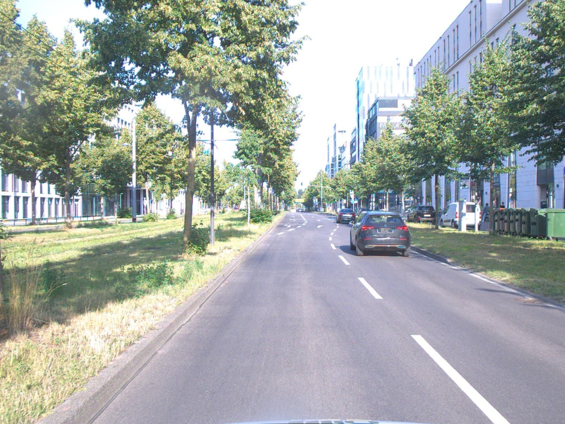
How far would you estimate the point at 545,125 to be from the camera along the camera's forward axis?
57.7ft

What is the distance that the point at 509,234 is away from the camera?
2442cm

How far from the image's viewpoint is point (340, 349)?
6280 mm

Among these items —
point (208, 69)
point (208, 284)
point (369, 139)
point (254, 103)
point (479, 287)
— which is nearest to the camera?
point (208, 284)

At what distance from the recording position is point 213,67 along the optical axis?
13.8m

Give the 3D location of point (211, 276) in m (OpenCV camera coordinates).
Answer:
(-1.40, 1.21, 11.37)

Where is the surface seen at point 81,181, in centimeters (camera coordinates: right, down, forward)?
(-2287, -328, 6590)

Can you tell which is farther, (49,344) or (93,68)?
(93,68)

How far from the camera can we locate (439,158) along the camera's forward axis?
3306 cm

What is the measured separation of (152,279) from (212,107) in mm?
6076

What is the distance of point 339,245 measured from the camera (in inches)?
908

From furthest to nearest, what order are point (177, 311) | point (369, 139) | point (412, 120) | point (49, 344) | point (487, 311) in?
point (369, 139) > point (412, 120) > point (487, 311) > point (177, 311) > point (49, 344)

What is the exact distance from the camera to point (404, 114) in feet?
118

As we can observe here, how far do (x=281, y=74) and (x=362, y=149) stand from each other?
1942 inches

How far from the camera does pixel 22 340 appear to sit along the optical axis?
555 cm

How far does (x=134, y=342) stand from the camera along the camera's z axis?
581cm

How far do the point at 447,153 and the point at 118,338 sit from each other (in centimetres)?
3011

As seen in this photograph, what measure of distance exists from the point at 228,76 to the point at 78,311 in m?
8.25

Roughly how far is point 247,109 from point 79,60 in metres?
5.03

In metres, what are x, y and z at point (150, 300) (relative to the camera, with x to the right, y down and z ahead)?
(-1.87, 1.20, 8.15)

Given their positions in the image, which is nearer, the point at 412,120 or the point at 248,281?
the point at 248,281

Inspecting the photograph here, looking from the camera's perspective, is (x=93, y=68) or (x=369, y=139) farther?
(x=369, y=139)

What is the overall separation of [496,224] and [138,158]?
34.7m
